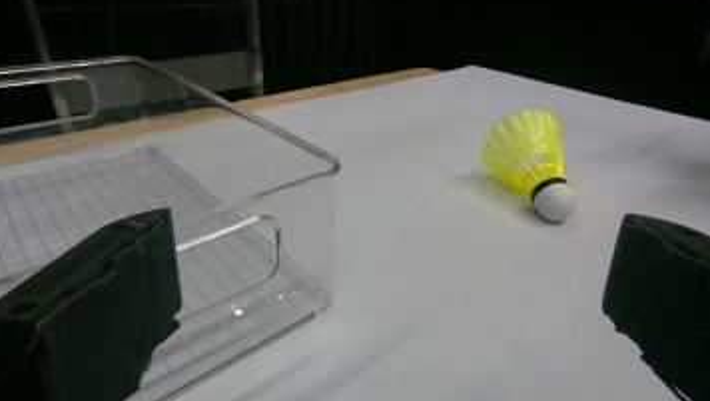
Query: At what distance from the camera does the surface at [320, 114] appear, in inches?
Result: 18.2 inches
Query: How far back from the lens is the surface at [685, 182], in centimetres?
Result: 36.9 centimetres
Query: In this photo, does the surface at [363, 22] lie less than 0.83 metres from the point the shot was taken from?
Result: no
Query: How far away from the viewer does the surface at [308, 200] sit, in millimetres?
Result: 173 millimetres
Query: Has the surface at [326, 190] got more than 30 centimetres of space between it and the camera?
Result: no
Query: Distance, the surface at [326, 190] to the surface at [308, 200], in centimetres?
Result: 0.9 centimetres
